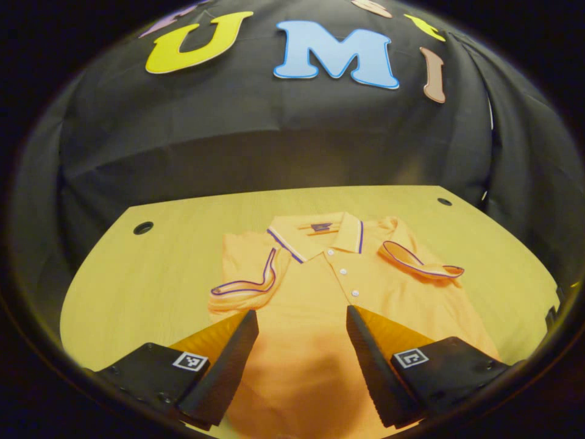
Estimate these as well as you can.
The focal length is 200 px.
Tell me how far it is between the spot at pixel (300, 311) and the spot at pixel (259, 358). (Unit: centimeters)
8.1 cm

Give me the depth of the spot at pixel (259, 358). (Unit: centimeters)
14.9 cm

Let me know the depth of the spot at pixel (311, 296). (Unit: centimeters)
22.5 cm

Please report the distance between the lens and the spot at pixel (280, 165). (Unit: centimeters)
51.9 cm

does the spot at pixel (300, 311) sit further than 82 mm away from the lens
yes

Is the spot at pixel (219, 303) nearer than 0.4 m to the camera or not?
yes

